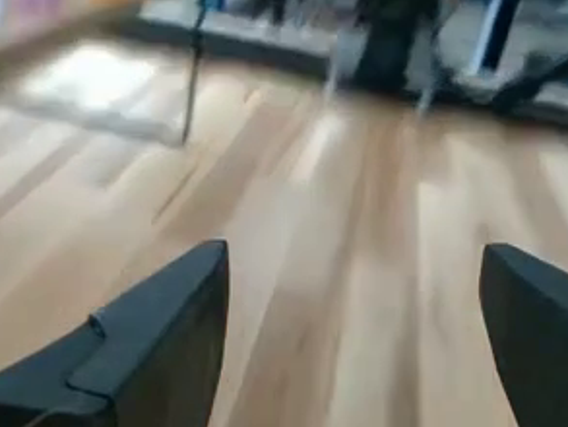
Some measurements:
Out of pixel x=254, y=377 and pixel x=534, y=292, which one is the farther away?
Pixel x=254, y=377.
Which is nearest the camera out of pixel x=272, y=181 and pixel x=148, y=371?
Pixel x=148, y=371.
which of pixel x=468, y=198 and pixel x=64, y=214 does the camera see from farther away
Pixel x=468, y=198.
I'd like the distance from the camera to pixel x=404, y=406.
~31.4 centimetres.
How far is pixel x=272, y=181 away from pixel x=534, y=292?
~41.7 centimetres.
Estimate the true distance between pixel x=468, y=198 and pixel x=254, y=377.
~28.2 centimetres.
